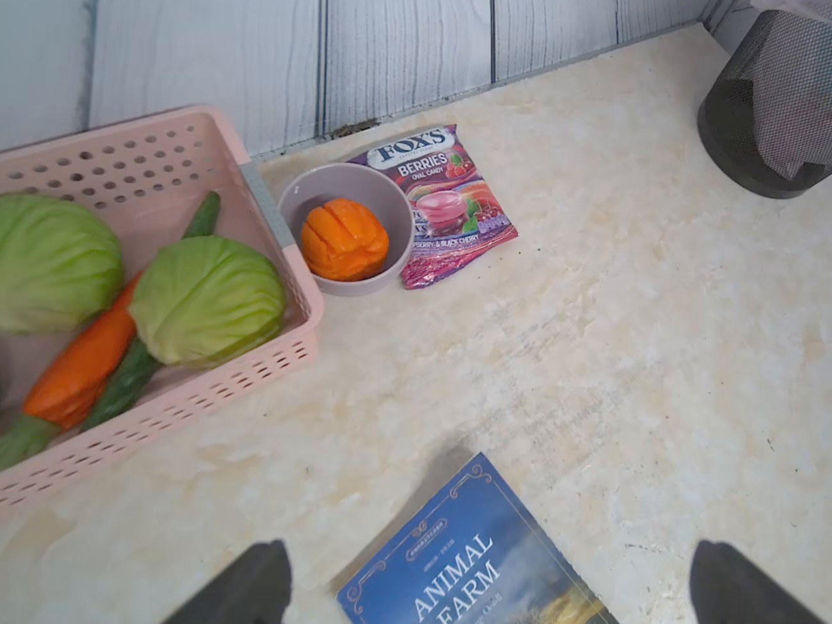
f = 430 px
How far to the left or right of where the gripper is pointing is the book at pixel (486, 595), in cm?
right 1.4 cm

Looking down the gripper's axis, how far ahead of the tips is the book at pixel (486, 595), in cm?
13.2 cm

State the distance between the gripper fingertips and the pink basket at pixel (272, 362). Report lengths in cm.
27.4 cm

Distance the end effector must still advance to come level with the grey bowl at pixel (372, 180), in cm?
33.4 cm

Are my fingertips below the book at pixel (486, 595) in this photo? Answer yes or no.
no

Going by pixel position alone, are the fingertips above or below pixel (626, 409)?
below

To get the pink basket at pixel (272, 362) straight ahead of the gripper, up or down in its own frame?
down

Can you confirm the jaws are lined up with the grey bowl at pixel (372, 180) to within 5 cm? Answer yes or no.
no

